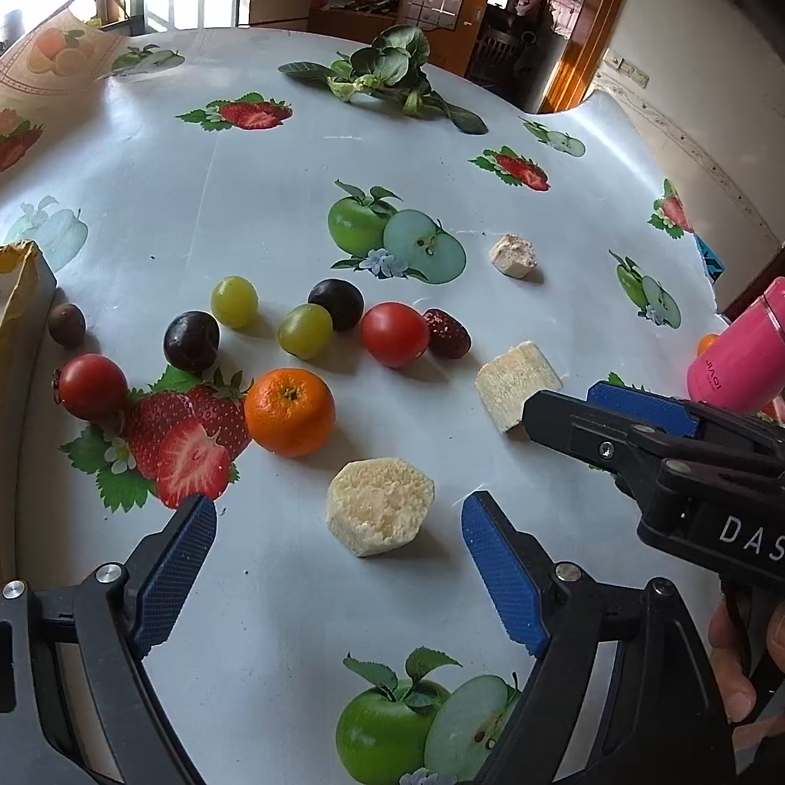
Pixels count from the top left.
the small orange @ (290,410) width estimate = 3.4 centimetres.
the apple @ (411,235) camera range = 21.7 centimetres.
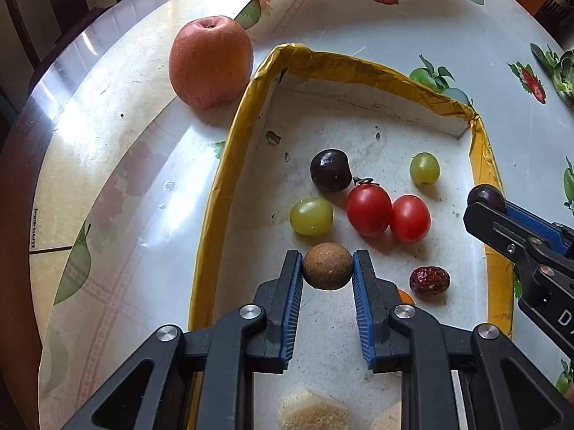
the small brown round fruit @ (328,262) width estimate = 2.0 centimetres.
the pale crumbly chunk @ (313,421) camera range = 9.9 centimetres.
